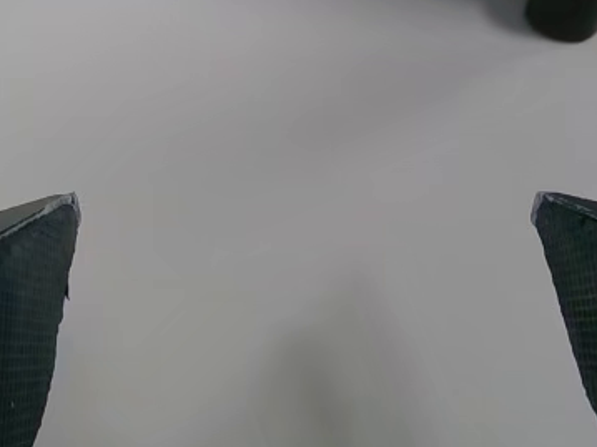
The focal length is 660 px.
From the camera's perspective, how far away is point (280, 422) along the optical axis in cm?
12.6

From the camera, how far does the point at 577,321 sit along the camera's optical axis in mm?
95

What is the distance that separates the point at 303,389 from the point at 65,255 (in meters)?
0.057

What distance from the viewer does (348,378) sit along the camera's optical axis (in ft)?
0.433

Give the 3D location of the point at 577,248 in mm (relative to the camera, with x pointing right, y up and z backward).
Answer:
(38, -3, -93)

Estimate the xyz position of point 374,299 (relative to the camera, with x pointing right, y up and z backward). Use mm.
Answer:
(16, -16, -141)

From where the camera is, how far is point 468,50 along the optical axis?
20.0cm

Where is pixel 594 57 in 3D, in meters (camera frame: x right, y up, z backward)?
(0.089, 0.050, -0.200)

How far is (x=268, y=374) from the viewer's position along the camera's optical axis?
13.1 centimetres

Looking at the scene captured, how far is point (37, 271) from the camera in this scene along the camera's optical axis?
8.3 cm

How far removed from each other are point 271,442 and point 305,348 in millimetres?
20

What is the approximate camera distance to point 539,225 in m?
0.104

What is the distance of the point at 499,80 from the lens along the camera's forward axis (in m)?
0.192

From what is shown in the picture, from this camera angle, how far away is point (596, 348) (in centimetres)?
9.1
